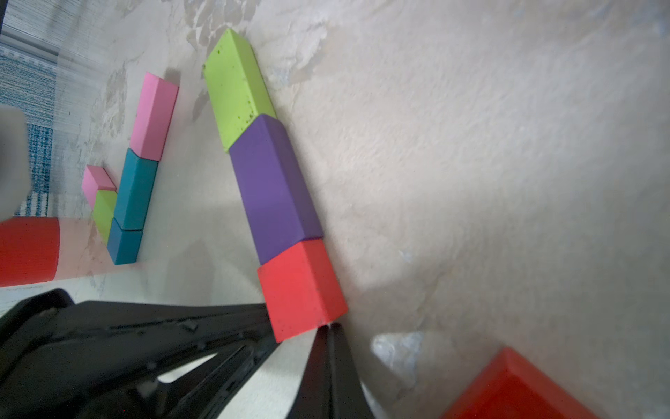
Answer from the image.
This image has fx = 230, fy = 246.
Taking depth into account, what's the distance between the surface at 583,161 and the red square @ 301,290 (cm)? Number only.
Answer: 9.4
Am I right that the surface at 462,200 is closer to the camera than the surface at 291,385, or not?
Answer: yep
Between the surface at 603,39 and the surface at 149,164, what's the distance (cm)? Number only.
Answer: 26.2
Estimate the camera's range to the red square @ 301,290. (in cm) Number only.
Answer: 9.2
